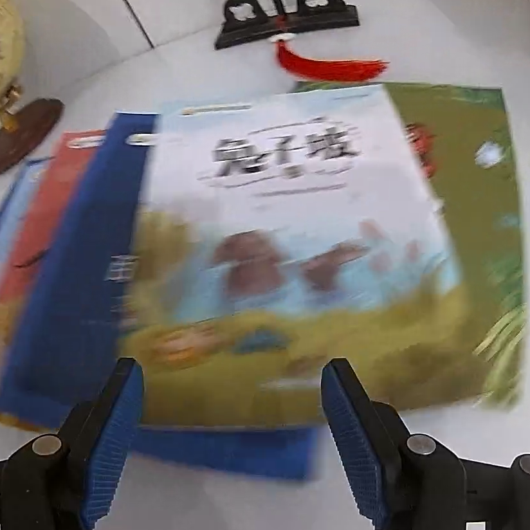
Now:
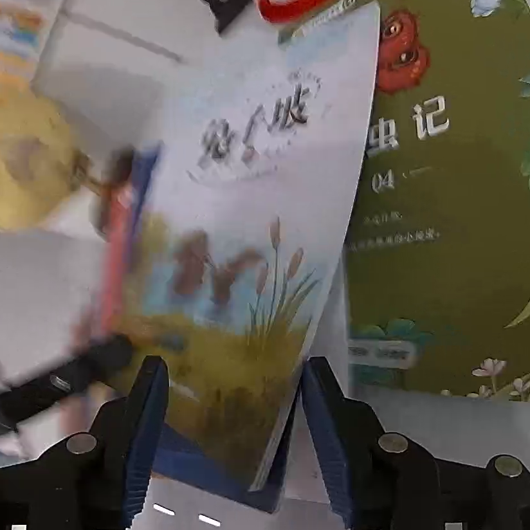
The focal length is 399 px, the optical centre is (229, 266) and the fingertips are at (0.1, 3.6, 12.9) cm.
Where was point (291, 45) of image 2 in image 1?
[305, 99]
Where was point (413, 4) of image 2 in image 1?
[432, 126]
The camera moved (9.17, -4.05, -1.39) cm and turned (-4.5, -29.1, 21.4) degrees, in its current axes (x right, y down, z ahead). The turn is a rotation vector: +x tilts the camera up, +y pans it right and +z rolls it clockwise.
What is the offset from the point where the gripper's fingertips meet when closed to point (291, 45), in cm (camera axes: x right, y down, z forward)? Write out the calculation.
Match in image 1: (305, 99)
Lens distortion: significant, but it mostly cancels in the depth
With the camera's turn undone = (305, 99) rotated by (4.5, 29.1, -21.4) degrees = (462, -47)
Shift in x = 462 - 291 = 171 px
Pixels from centre = 462 - 229 = 233 px
Depth = (focal length × move right - pixels from centre × move ahead) / shift = (399 × 9.17 - 233 × (-1.39)) / 171 = (3658.83 - (-323.87)) / 171 = 3982.7 / 171 = 23.3 cm
Right of the camera ≈ 4.2 cm
Down from the camera ≈ -14.7 cm
Offset = (right, down, depth) - fingertips = (4.2, -14.7, 23.3) - (0.1, 3.6, 12.9) = (4.1, -18.3, 10.4) cm
Would closing now pinch that exact spot? no
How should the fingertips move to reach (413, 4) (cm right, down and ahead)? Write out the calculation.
Match in image 1: (432, 126)
Lens distortion: significant, but it mostly cancels in the depth
With the camera's turn undone = (432, 126) rotated by (4.5, 29.1, -21.4) degrees = (699, -151)
Shift in x = 699 - 413 = 286 px
Pixels from centre = 699 - 229 = 470 px
Depth = (focal length × move right - pixels from centre × move ahead) / shift = (399 × 9.17 - 470 × (-1.39)) / 286 = (3658.83 - (-653.3)) / 286 = 4312.13 / 286 = 15.1 cm
Right of the camera ≈ 9.2 cm
Down from the camera ≈ -13.1 cm
Offset = (right, down, depth) - fingertips = (9.2, -13.1, 15.1) - (0.1, 3.6, 12.9) = (9.1, -16.7, 2.2) cm
Would closing now pinch that exact spot? no
